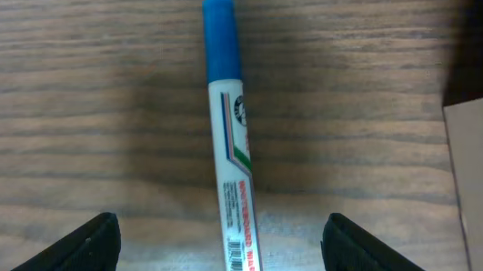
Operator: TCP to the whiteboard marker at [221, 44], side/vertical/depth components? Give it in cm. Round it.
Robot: Right 0 centimeters; up 5 centimeters; forward 6 centimeters
